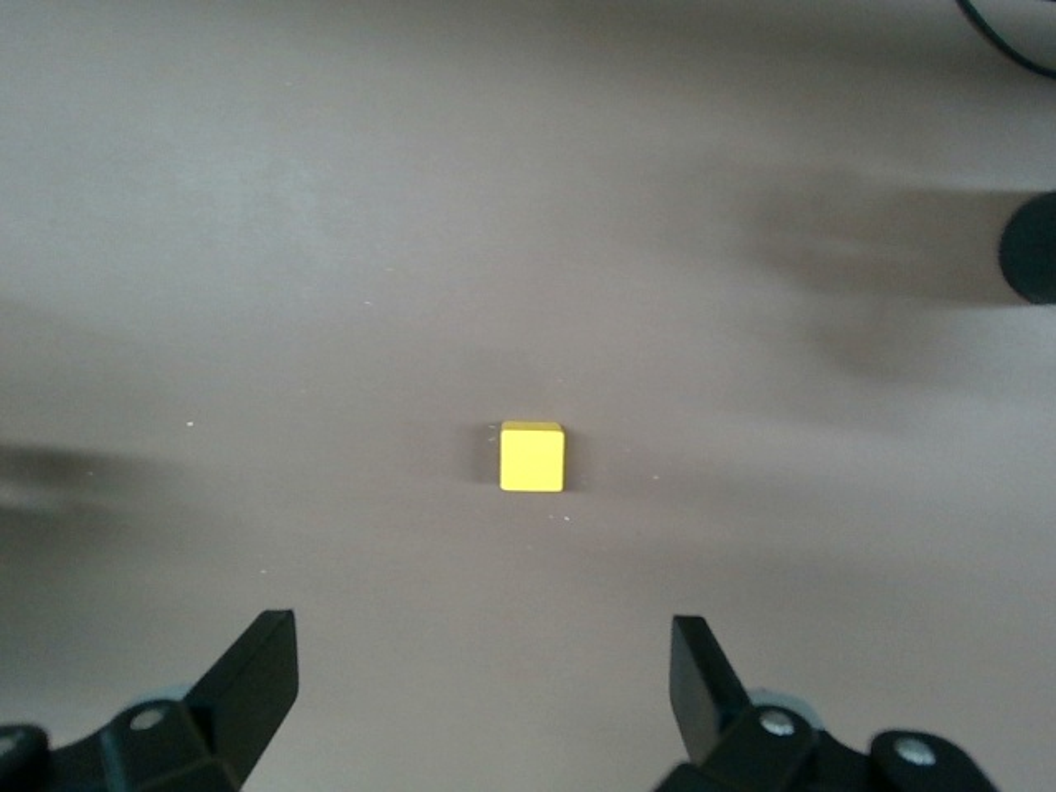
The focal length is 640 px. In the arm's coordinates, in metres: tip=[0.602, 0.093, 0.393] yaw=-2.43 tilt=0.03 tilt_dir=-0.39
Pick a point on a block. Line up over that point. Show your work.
Block: pixel (532, 456)
Spot straight below the gripper: (520, 433)
Offset right in the image ≈ 0.009 m
Offset up in the image ≈ -0.018 m
Image right, in the arm's axes = (cos(yaw), sin(yaw)) = (cos(-2.43), sin(-2.43)) = (-0.757, -0.653)
Image up, in the arm's axes = (-sin(yaw), cos(yaw)) = (0.653, -0.757)
Move = offset right × image right + offset up × image up = 0.009 × (-0.757, -0.653) + (-0.018) × (0.653, -0.757) = (-0.019, 0.008) m
Target = tip + move = (0.602, 0.093) + (-0.019, 0.008) = (0.583, 0.101) m
Distance to move = √((-0.019)² + 0.008²) = 0.021 m
Already lined up (within 0.02 m)? 0.021 ≥ 0.02, so no
